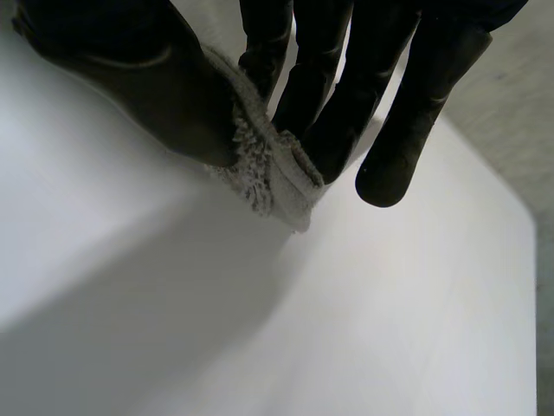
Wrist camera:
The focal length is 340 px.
**Question:** How far does the spot at (383, 393) lie from the point of view of this shot? In millimetres, please.
**Answer:** Approx. 226 mm

**Question:** the spot at (485, 284) or the spot at (454, 316) nearer to camera
**Answer:** The spot at (454, 316)

**Question:** When you look at this photo, can you tell me which of the two, the spot at (60, 265) or the spot at (327, 308), is positioned farther away from the camera that took it?
**Answer:** The spot at (327, 308)

